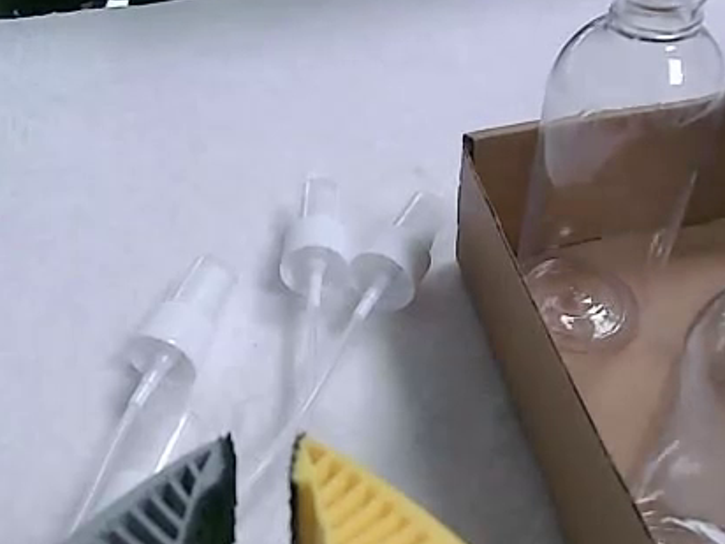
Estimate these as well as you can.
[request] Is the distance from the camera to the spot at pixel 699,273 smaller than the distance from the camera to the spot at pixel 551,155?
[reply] No.
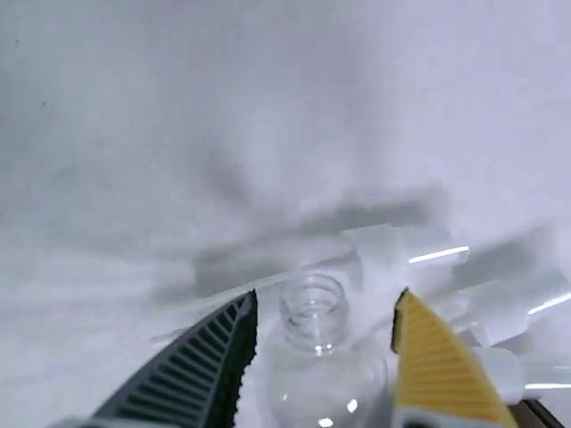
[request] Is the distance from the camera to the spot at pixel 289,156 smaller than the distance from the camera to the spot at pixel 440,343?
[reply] No.
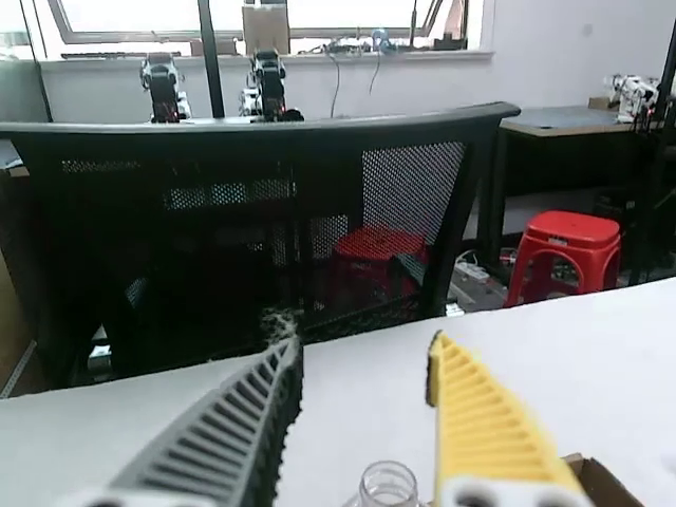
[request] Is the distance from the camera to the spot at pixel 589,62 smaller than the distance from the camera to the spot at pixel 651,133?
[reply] No.
